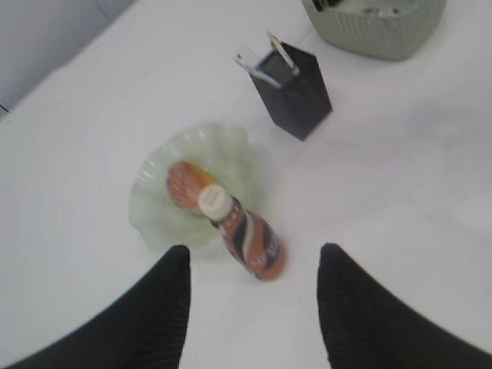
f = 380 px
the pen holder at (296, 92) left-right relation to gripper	right
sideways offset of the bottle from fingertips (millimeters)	left: 4
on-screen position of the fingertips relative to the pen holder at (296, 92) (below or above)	below
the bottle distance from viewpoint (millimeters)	413
